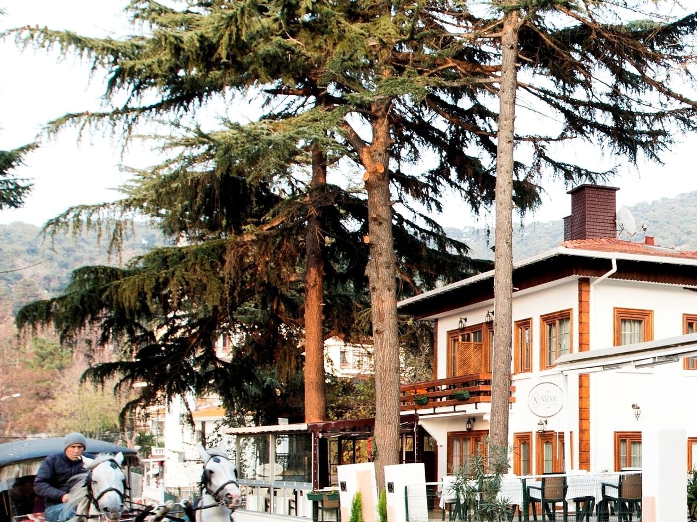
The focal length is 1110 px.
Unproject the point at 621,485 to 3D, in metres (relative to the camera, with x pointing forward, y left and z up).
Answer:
(17.24, -4.24, -3.49)

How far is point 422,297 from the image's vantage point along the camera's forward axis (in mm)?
32099

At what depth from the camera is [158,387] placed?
1253 inches

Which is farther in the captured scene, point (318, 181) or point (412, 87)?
point (318, 181)

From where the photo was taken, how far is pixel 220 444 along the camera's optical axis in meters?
45.2

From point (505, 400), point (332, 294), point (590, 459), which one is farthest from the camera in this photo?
point (332, 294)

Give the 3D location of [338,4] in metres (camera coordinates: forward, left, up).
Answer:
(25.32, 0.22, 5.80)

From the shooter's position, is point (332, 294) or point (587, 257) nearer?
point (587, 257)

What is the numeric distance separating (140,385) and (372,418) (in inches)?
1609

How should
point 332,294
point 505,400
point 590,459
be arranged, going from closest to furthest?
point 505,400, point 590,459, point 332,294

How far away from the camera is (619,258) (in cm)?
2680

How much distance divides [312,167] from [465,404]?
758 cm

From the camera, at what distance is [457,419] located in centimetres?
3203

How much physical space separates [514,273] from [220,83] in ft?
30.5

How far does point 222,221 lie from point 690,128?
12.2m

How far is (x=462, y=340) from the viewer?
106 feet

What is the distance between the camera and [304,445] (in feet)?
97.1

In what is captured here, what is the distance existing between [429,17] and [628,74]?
474 cm

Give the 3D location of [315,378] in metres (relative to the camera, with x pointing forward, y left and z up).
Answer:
(29.59, 0.87, -3.14)

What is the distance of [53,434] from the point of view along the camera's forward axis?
76517 millimetres

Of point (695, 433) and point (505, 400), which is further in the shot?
point (695, 433)

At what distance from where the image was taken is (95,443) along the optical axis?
1510 cm

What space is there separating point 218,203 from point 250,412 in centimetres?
1250
